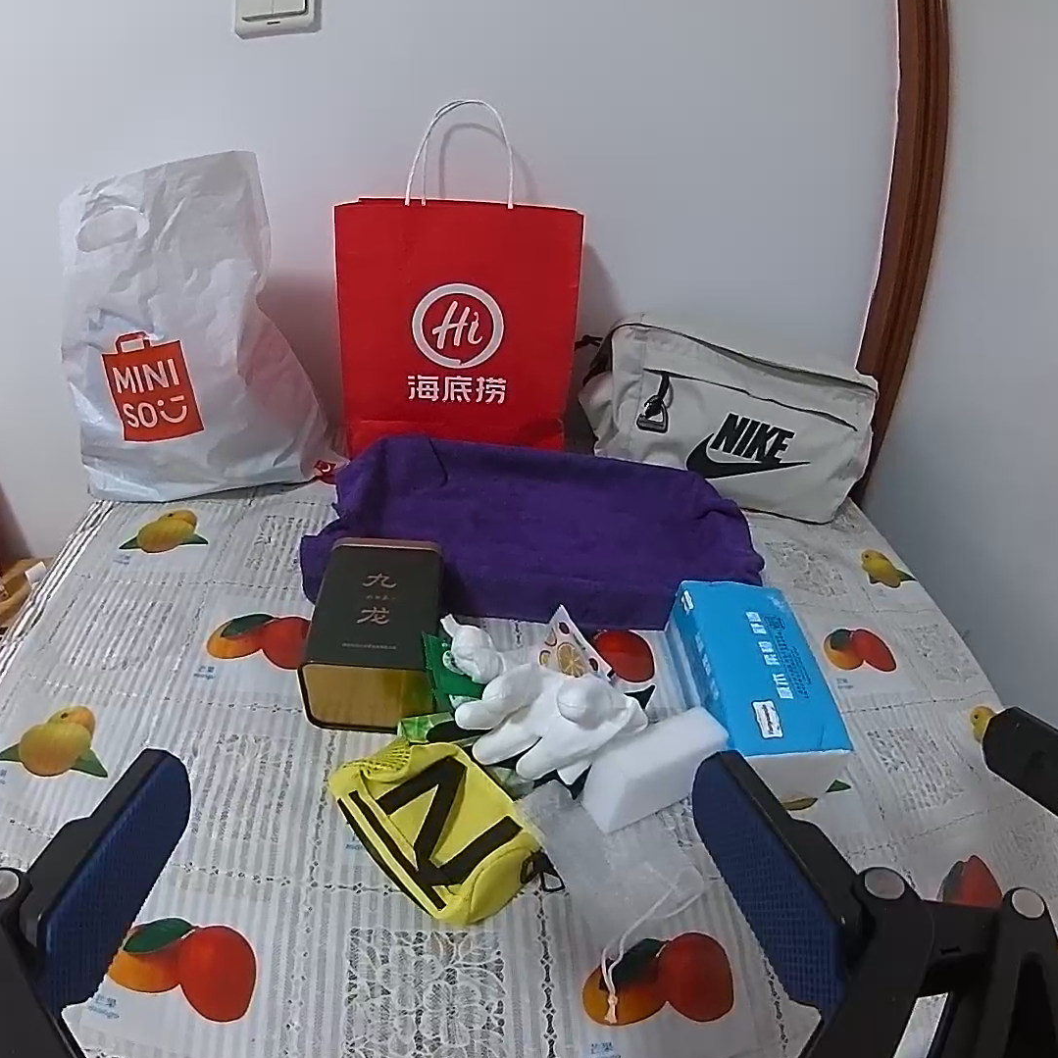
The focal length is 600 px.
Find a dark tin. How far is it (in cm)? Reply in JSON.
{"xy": [371, 629], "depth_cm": 35.2}
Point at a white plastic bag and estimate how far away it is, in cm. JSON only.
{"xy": [170, 344], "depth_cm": 43.4}
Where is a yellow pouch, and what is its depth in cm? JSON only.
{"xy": [444, 825], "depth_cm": 29.4}
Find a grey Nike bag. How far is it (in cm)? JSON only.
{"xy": [738, 423], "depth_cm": 55.4}
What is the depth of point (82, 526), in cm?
52.9
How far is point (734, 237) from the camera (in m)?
0.58
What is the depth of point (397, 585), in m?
0.38
